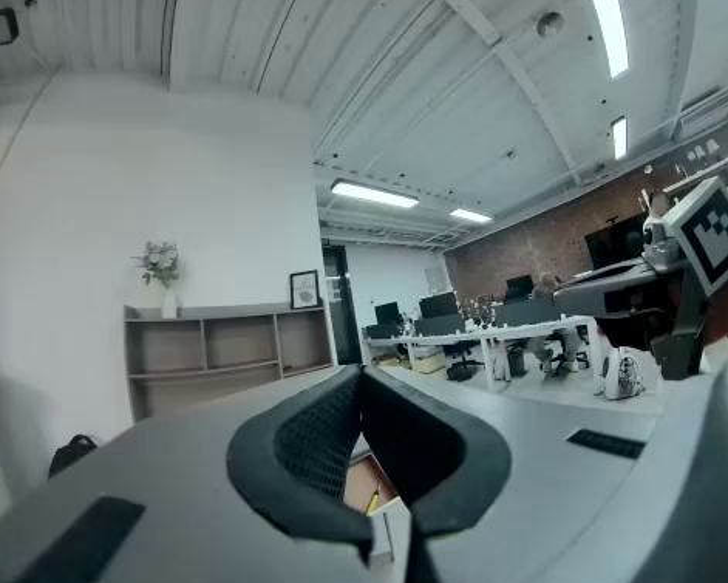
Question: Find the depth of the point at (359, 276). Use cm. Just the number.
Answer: 482.4

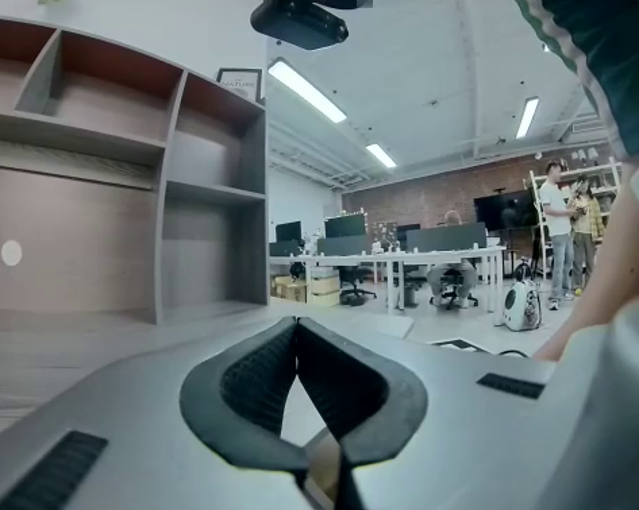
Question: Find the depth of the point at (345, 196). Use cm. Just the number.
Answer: 571.0

